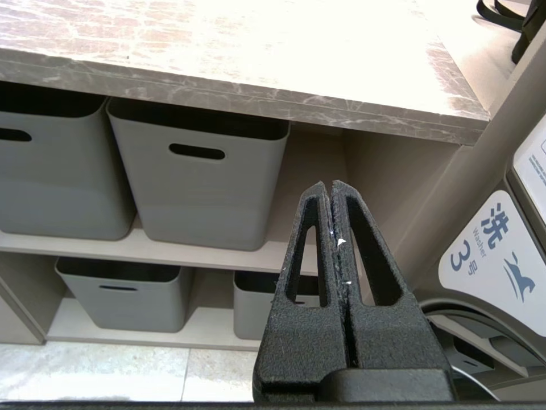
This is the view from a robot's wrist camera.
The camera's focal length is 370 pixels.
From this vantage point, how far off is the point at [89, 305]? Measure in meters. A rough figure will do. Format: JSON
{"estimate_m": 0.91}
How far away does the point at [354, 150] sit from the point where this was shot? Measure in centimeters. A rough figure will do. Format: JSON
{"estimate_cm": 90}
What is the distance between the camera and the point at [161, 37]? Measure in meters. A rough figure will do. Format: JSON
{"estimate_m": 0.41}
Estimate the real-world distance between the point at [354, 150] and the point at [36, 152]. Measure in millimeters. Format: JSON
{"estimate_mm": 643}
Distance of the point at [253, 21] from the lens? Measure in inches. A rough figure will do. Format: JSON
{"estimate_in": 19}
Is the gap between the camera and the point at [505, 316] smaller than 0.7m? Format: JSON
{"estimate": true}
